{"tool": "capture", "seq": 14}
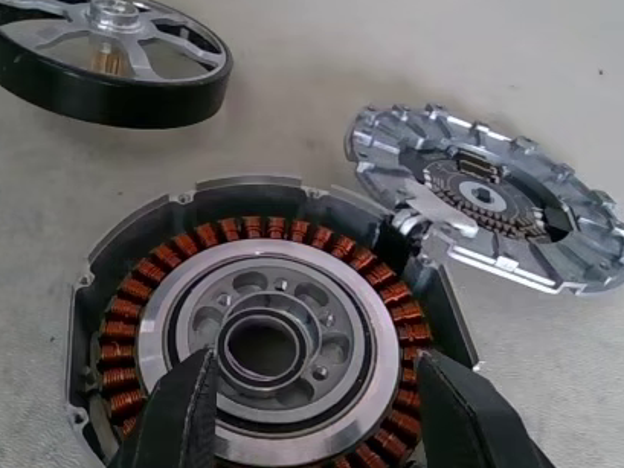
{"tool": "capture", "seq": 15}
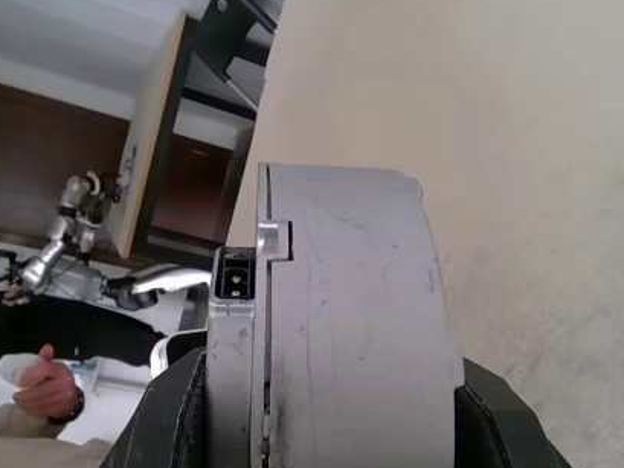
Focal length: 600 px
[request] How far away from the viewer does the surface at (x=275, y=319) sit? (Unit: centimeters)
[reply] 8.2
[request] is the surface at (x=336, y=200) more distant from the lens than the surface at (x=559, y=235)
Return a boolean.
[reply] False
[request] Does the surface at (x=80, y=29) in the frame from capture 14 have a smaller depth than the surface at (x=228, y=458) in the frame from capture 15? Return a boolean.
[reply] False
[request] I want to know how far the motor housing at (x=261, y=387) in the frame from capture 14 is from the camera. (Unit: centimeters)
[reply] 12.4
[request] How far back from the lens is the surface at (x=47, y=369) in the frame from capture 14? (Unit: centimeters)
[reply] 14.5
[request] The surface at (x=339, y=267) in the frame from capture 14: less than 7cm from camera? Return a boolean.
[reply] False
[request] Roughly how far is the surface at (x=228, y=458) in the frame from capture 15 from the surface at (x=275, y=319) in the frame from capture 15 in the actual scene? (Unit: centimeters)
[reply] 2.0
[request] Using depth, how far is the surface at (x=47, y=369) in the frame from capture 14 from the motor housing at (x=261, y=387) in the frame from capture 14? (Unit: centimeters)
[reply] 6.0
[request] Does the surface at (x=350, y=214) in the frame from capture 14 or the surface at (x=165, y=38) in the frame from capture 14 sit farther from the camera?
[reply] surface at (x=165, y=38) in the frame from capture 14
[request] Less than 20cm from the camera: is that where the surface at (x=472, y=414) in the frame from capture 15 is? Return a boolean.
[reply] True
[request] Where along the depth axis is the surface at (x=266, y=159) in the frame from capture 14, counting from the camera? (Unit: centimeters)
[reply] 20.8
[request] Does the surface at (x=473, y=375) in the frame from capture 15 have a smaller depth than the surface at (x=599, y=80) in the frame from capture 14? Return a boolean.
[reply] True
